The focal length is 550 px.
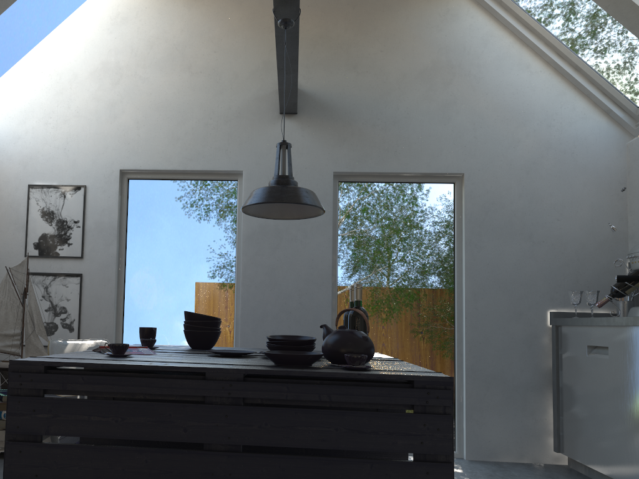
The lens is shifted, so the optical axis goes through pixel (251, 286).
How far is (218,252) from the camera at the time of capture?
4308mm

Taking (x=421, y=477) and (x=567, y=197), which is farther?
(x=567, y=197)

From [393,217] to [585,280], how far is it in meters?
1.45

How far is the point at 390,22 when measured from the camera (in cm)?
424

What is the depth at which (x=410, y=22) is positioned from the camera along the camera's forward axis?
423 cm

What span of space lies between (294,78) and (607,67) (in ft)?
7.41

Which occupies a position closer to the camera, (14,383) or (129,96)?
(14,383)

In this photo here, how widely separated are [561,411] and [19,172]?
4.44m

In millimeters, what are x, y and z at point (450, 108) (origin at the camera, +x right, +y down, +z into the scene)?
(1530, -1357, 4162)

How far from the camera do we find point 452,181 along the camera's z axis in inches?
165

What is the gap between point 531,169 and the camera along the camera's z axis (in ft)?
13.4

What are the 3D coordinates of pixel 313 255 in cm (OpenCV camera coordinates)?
(47, -23, 416)

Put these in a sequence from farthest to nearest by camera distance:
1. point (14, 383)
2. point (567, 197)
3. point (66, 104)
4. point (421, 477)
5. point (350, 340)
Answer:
point (66, 104)
point (567, 197)
point (350, 340)
point (14, 383)
point (421, 477)

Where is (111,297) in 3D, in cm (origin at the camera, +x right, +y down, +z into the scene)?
(-110, 9, 425)

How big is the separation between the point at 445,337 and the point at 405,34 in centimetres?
235

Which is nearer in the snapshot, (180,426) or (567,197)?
(180,426)

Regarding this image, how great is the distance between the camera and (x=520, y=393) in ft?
13.1

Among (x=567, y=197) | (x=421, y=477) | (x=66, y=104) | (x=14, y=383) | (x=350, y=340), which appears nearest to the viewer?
(x=421, y=477)

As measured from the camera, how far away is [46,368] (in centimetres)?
190

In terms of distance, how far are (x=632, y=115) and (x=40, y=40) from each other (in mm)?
11292

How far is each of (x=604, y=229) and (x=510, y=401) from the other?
57.2 inches

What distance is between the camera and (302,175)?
166 inches

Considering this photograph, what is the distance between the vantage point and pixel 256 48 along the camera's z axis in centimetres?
430
